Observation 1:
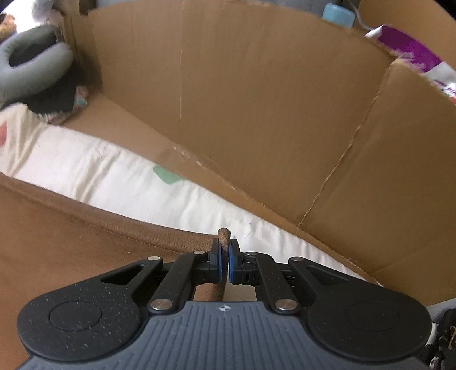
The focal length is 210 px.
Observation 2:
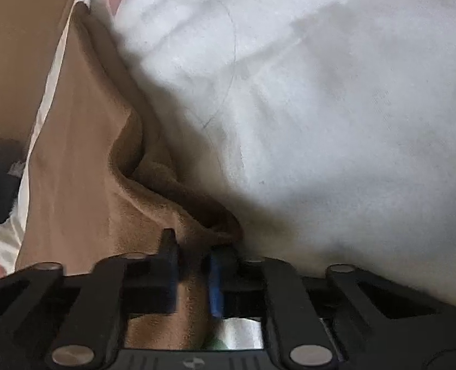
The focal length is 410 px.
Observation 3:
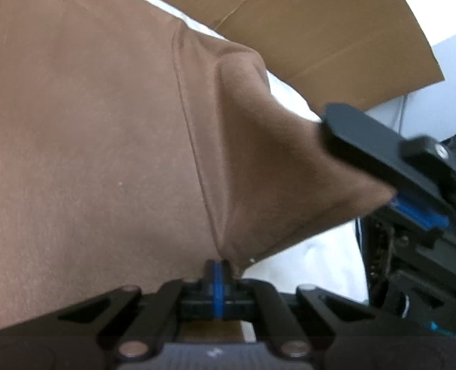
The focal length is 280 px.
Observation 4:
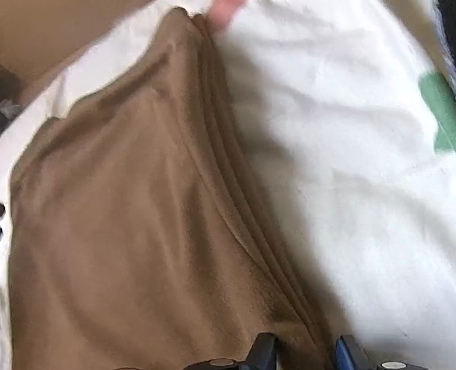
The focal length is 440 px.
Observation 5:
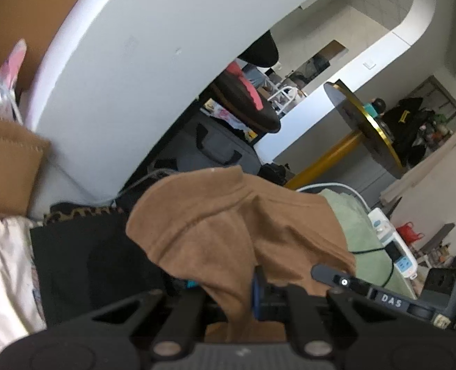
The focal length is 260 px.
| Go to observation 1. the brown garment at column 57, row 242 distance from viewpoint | 164 millimeters |
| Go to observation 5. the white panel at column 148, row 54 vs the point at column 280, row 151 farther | The point at column 280, row 151 |
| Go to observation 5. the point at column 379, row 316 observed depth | 67 millimeters |
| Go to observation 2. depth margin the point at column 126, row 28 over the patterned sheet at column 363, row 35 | 149 millimeters |
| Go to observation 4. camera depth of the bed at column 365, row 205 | 186 millimeters |
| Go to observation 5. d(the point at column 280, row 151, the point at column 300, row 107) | 370 millimeters |
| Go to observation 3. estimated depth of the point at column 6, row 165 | 91 millimeters |
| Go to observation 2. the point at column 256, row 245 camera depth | 137 millimeters |
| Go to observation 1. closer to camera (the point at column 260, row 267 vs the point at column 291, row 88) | The point at column 260, row 267 |
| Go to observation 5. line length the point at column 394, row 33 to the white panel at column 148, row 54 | 2075 millimeters |
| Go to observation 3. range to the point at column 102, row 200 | 120 millimeters |
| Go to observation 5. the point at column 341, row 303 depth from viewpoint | 76 millimeters |
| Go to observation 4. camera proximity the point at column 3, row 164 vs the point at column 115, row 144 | The point at column 115, row 144 |
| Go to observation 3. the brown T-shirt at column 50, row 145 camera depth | 110 millimeters |
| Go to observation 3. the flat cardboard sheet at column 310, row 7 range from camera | 266 millimeters |
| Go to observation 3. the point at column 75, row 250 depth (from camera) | 102 millimeters |
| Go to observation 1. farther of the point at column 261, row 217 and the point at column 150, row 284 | The point at column 261, row 217 |
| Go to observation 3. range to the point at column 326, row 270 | 250 millimeters |
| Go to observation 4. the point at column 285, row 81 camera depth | 259 millimeters |
